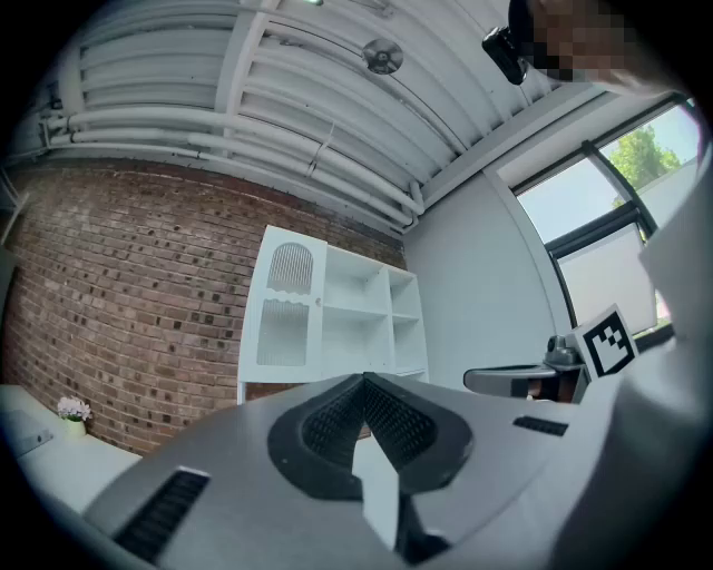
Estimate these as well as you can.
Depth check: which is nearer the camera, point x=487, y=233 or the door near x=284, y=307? the door near x=284, y=307
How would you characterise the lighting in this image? The room is lit by daylight, with bright sky visible through the window on the right.
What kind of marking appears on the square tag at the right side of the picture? A black-and-white fiducial marker pattern
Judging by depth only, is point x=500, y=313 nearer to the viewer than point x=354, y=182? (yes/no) yes
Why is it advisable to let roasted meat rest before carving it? Resting allows the meat to retain more of its juices when it is carved.
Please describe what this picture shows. A wide-angle view past a gripper shows a white cabinet with shelves against a brick wall, beneath a white ceiling with exposed pipes and beside a window.
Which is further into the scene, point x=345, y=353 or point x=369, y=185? point x=369, y=185
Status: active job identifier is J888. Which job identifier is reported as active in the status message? The active job identifier is J888.
